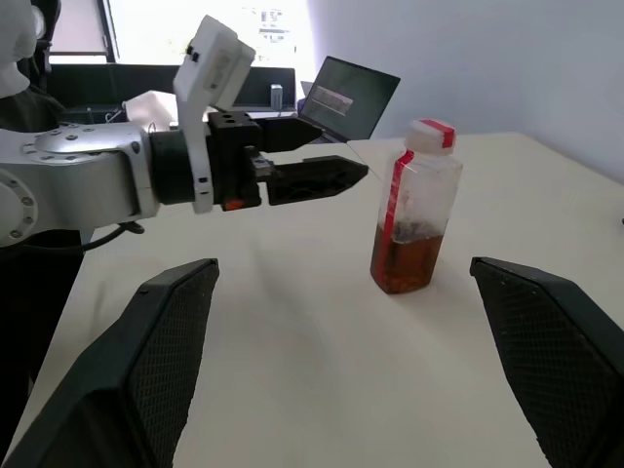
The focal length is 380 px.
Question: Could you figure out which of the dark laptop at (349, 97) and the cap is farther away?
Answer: The dark laptop

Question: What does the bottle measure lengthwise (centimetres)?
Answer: About 15.9cm

